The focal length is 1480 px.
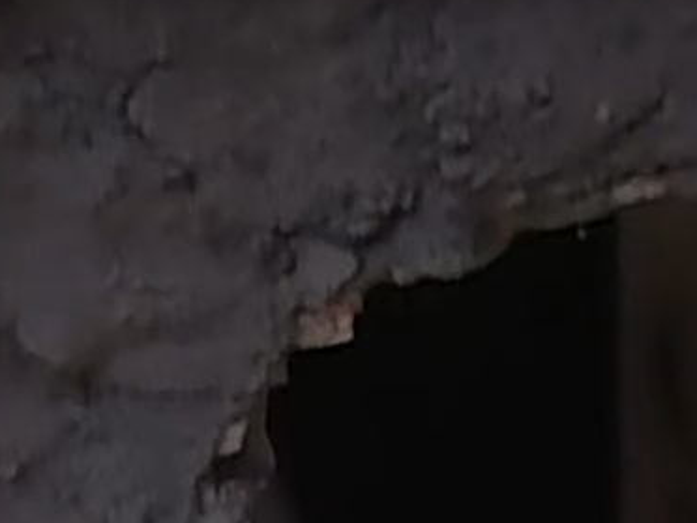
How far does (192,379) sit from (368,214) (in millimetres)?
143

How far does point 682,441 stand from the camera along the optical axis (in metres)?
2.90

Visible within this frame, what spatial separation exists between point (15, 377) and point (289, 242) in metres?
0.17

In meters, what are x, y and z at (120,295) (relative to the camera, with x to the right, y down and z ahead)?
(-0.113, 0.017, 0.739)

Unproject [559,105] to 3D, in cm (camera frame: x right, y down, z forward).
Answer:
(9.4, -6.9, 65.7)

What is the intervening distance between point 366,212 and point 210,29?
11.6 cm

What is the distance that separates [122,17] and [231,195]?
10.0 cm

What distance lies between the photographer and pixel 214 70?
2.195ft

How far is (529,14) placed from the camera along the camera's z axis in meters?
0.64

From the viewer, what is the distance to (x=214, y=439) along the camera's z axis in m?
0.81

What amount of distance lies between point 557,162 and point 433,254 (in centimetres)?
7.8

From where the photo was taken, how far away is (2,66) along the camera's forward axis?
27.08 inches

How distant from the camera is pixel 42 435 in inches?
31.51

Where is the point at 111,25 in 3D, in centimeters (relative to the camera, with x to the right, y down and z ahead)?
(-10.6, -10.6, 66.7)

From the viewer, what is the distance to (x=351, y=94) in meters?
0.67

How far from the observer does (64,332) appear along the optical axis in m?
0.75

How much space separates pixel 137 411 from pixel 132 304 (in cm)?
8.0

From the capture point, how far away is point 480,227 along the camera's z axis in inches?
28.03
